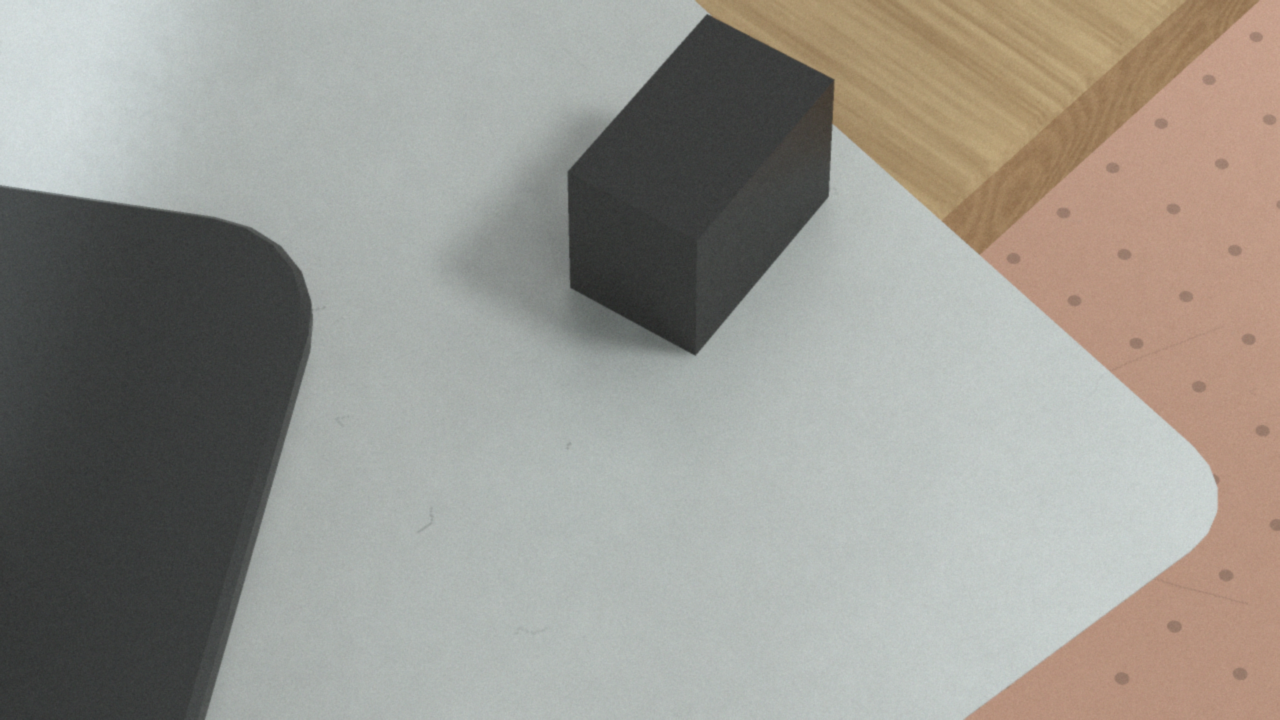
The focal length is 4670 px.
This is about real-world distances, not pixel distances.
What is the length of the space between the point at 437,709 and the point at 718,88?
0.457ft

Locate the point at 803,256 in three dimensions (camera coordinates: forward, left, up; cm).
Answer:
(95.8, -3.4, 2.1)

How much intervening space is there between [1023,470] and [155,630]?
0.17 metres

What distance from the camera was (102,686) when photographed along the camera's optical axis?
2.903 ft

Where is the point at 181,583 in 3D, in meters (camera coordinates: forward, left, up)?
(0.899, 0.088, -0.043)

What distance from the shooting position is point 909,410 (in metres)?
0.94

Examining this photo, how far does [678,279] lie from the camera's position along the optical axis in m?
0.93

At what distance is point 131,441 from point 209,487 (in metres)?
0.02

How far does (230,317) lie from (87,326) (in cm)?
2.9

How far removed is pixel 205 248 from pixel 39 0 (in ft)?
0.28

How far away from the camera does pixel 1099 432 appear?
3.057 feet

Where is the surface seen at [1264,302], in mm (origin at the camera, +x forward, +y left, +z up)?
(1814, -242, 22)

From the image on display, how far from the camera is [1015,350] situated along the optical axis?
37.17 inches

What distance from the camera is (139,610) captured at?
0.90 metres

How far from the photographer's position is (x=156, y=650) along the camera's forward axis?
89.0 cm

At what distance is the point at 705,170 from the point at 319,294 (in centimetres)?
8.7

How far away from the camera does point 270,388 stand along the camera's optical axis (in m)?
0.93

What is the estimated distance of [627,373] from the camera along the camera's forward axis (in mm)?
941
